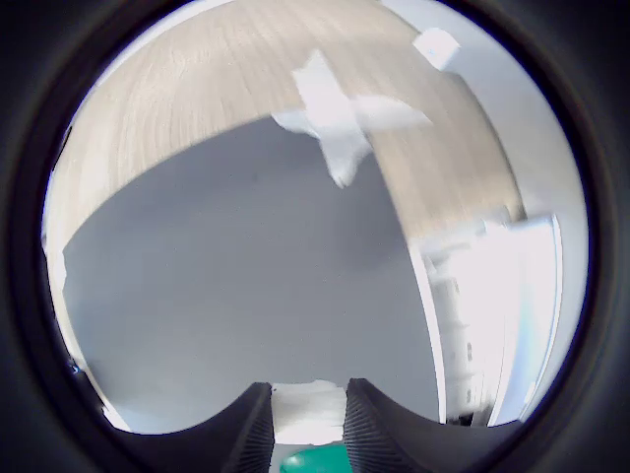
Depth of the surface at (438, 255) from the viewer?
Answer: around 6.8 inches
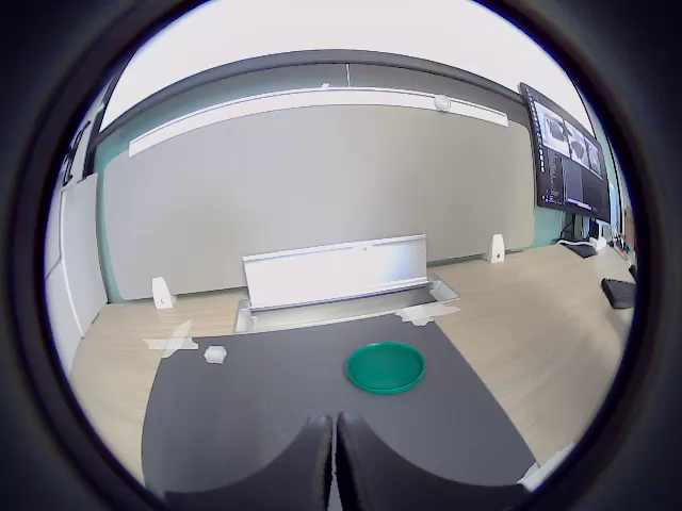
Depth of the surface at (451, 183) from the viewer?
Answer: around 19.3 inches
